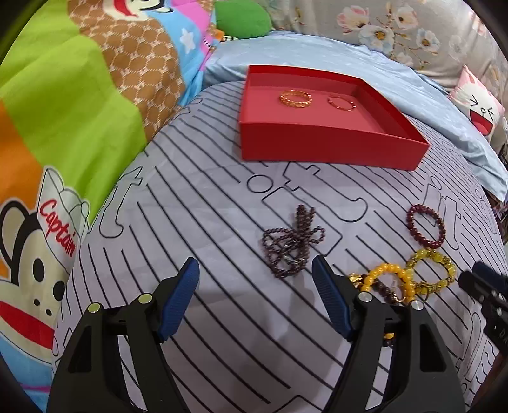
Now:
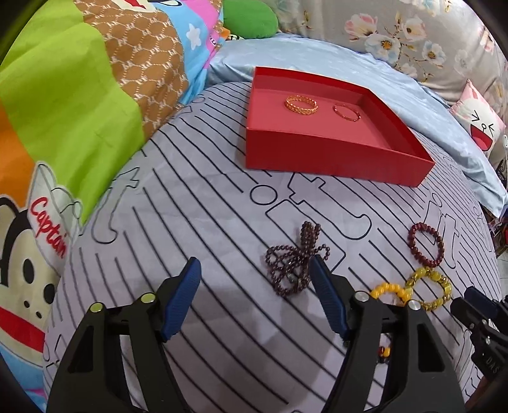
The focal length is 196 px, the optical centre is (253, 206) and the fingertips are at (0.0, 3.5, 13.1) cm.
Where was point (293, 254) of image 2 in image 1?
[289, 237]
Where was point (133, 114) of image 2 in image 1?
[133, 119]
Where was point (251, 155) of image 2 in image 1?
[246, 148]
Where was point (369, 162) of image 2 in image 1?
[364, 148]
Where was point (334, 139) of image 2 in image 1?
[327, 127]
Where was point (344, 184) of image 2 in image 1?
[340, 170]
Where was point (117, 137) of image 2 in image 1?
[119, 140]
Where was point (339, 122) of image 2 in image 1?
[334, 113]
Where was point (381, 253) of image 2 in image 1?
[379, 234]
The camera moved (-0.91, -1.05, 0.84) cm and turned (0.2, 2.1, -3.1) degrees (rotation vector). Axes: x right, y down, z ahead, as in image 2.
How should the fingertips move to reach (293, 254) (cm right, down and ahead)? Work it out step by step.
Match in image 1: (289, 237)
Lens distortion: too large to triangulate
Depth by eye ≈ 14.9 cm
Right of the camera ≈ 3.1 cm
Down from the camera ≈ 3.8 cm
Offset = (right, down, depth) - fingertips = (3.1, 3.8, 14.9) - (0.0, 3.5, 13.1) = (3.1, 0.3, 1.8) cm
If I closed now, would that point be between the fingertips? no
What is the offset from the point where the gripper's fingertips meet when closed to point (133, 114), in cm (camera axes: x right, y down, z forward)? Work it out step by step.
Match in image 1: (133, 119)
Lens distortion: too large to triangulate
Depth by eye ≈ 19.1 cm
Right of the camera ≈ -15.1 cm
Down from the camera ≈ -11.5 cm
Offset = (right, down, depth) - fingertips = (-15.1, -11.5, 19.1) - (0.0, 3.5, 13.1) = (-15.1, -15.0, 6.0) cm
If I closed now, would that point be between the fingertips? no
